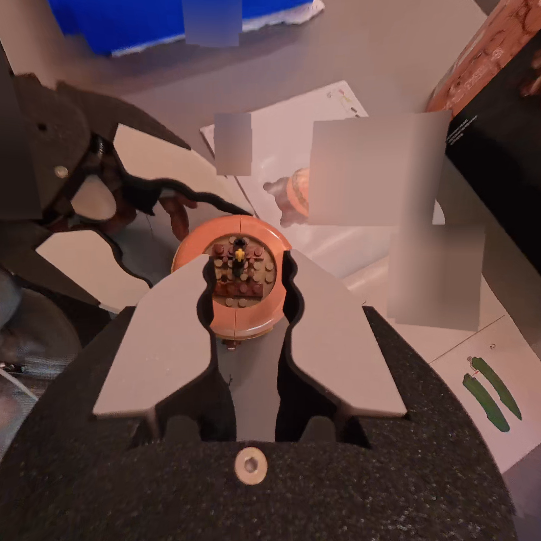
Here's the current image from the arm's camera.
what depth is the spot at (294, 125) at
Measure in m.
0.293 meters

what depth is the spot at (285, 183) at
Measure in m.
0.271 meters

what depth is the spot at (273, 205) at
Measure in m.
0.263 meters

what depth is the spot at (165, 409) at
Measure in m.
0.061 meters

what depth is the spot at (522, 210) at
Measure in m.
0.274 meters

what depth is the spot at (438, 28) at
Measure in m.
0.368 meters

